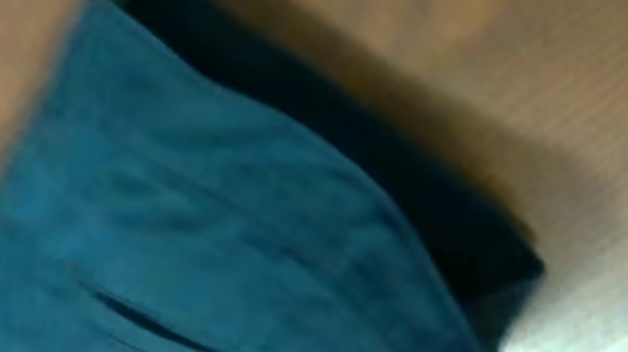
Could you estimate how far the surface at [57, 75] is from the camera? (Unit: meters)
The surface at [57, 75] sits about 0.273 m away.
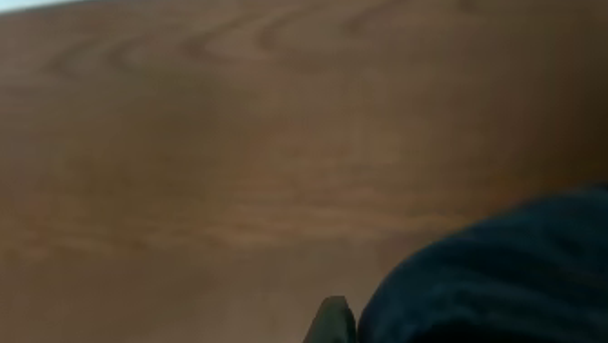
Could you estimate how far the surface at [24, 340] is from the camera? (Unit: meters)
The surface at [24, 340] sits about 0.682 m away.
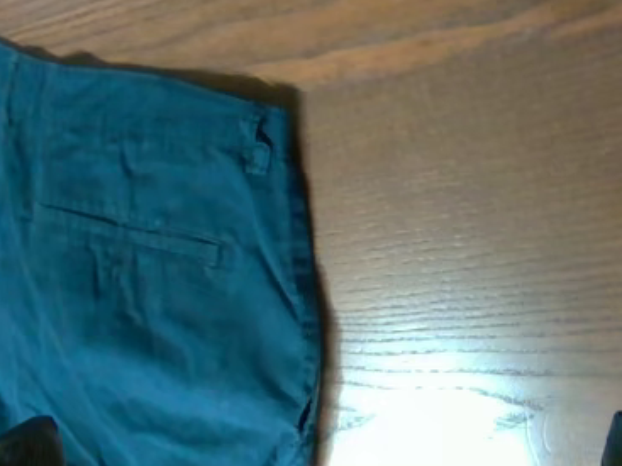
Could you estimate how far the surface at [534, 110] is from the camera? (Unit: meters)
The surface at [534, 110] sits about 0.260 m away.
